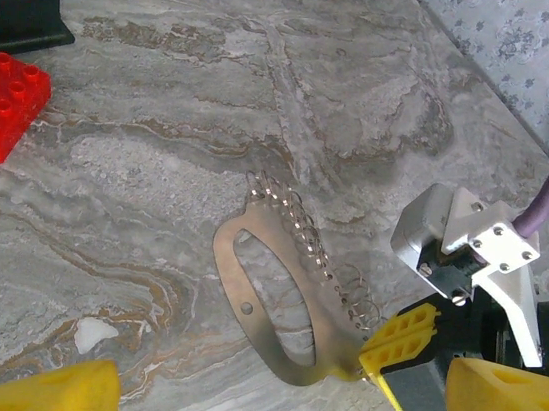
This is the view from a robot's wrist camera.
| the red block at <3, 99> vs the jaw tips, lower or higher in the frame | Higher. |
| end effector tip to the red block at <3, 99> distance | 0.238 meters. |
